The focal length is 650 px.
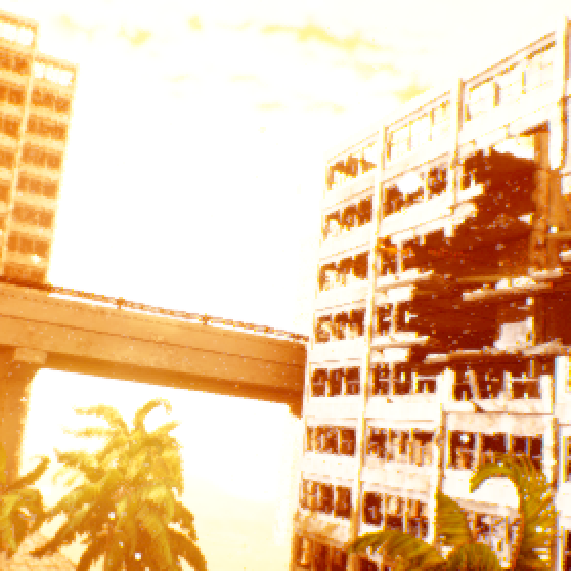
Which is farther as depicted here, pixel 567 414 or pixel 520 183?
pixel 520 183

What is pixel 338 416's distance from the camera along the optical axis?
3436 cm

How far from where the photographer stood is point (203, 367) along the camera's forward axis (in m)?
37.4

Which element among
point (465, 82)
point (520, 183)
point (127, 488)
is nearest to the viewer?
point (127, 488)

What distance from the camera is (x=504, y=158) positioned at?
109 feet

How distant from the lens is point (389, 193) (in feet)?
124

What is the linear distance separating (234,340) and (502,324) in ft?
45.5

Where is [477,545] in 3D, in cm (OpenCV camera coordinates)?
(312, 443, 1165)

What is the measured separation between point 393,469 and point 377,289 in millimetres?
8847

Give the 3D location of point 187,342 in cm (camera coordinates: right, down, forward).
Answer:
(-574, 332, 3682)

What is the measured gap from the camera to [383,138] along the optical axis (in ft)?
119

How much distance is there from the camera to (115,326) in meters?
34.7

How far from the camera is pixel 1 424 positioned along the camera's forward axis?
3419 centimetres

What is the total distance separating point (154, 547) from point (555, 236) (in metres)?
23.3

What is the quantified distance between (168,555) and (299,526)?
9.37m

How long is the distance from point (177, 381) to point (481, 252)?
19841 millimetres

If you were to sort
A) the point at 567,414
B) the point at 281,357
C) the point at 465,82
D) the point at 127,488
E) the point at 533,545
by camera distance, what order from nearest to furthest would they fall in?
the point at 533,545
the point at 567,414
the point at 127,488
the point at 465,82
the point at 281,357

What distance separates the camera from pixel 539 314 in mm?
32535

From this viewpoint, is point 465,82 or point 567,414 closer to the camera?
point 567,414

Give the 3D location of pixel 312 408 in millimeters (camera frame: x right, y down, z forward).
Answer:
(1198, 6802, 36433)

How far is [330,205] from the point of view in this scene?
39140 mm

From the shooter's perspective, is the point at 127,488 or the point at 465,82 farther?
the point at 465,82

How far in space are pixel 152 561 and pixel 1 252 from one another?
3314 cm
